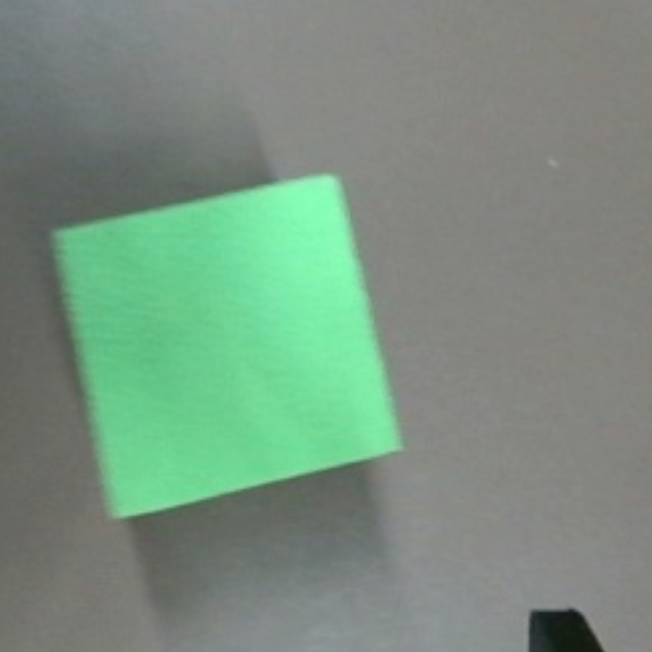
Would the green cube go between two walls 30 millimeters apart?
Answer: no
